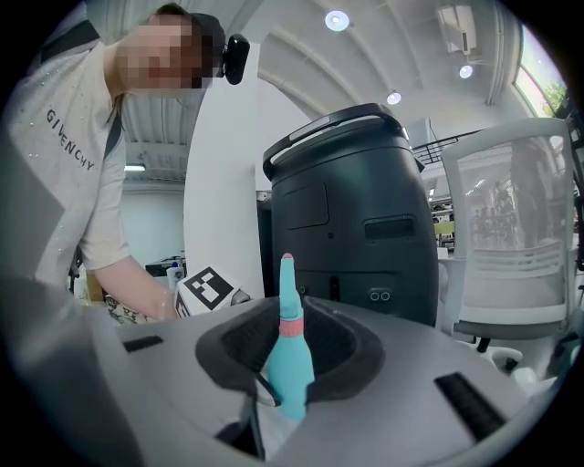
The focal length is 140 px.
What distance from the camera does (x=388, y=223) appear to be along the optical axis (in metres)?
0.284

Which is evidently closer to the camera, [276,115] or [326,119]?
[326,119]

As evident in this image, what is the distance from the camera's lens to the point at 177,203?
2.803 m

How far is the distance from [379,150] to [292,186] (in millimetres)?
276

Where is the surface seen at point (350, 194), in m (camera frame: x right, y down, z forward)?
(0.152, -0.094, 0.331)

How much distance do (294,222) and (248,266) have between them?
0.700 ft

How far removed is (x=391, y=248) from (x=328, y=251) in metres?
0.158

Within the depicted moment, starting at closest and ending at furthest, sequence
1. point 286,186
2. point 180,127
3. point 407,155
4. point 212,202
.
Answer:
point 407,155 < point 212,202 < point 286,186 < point 180,127

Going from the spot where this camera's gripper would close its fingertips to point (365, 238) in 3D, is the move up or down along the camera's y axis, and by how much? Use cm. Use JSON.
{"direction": "up", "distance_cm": 3.6}

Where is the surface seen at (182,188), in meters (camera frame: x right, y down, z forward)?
(-2.823, -1.112, 2.924)

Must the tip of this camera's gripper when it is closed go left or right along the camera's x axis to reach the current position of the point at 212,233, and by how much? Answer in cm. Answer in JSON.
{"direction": "left", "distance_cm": 23.1}

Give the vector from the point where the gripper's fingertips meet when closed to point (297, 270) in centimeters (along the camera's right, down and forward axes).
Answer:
(2.5, 7.1, 32.0)

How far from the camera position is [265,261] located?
0.522 m

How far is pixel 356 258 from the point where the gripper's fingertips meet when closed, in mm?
272

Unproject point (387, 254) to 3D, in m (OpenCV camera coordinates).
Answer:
(0.224, 0.053, 0.282)

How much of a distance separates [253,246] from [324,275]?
0.831 feet

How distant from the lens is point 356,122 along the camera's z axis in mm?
316

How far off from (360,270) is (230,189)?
0.459m

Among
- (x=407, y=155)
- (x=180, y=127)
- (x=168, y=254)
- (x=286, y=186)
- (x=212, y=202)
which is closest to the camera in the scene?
(x=407, y=155)

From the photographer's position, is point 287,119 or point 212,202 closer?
point 212,202

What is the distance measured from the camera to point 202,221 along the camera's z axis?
363 millimetres

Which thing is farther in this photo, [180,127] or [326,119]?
[180,127]

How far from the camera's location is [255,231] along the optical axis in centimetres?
47.3

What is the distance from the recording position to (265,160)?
1.478 feet

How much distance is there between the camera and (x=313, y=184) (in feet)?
1.283

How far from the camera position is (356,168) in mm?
323

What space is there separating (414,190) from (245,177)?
20.42 inches
